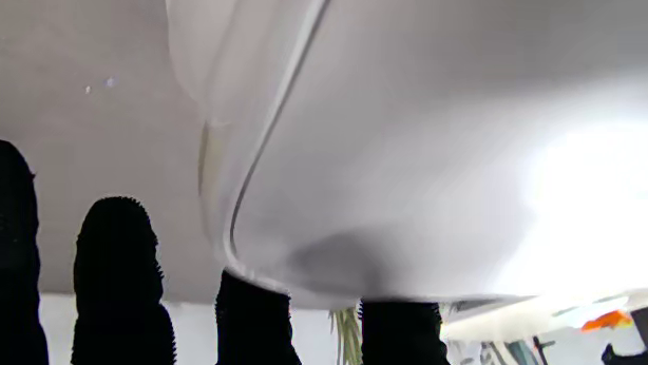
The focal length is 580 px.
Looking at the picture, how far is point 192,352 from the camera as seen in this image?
0.595 metres

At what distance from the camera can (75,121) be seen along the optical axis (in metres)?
0.221

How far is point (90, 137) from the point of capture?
0.777 ft

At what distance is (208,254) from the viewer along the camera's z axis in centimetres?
43.7

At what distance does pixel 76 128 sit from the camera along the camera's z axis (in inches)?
8.93

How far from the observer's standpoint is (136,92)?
0.704ft

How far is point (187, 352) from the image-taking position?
23.19 inches

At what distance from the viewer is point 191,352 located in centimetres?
59.4
